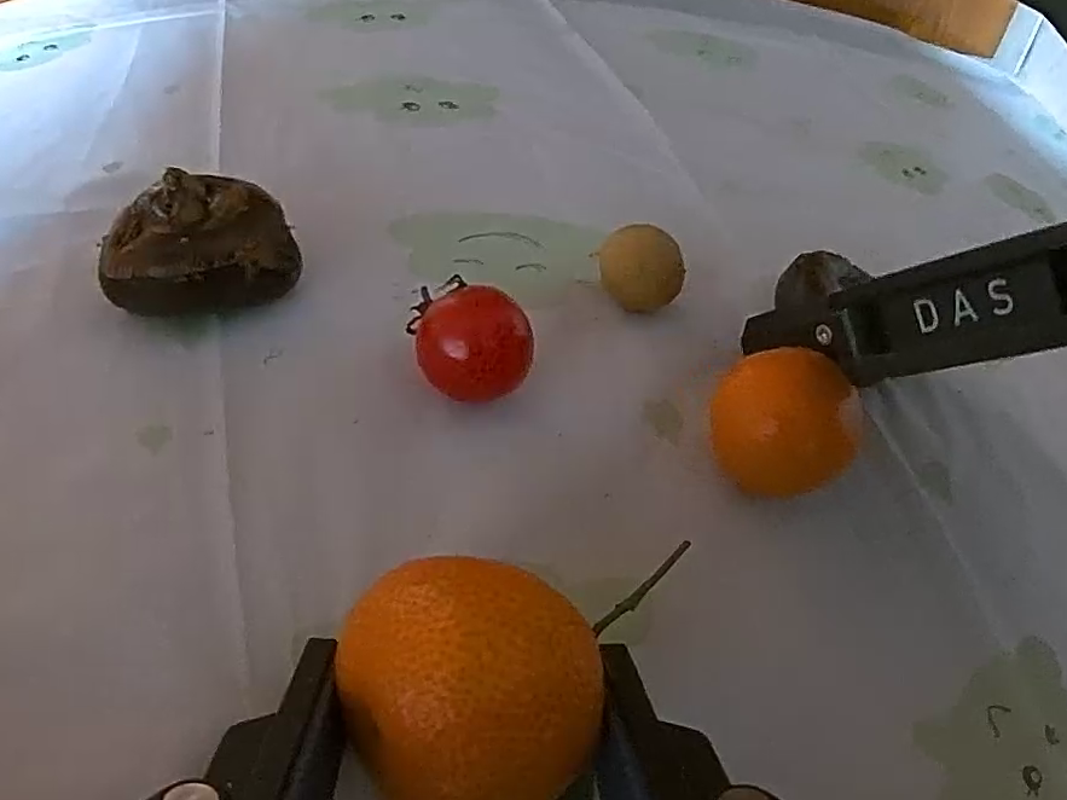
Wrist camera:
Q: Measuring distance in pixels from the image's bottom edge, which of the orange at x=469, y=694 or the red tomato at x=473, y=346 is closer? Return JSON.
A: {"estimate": "the orange"}
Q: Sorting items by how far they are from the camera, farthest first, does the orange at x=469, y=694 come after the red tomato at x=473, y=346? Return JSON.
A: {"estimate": "yes"}
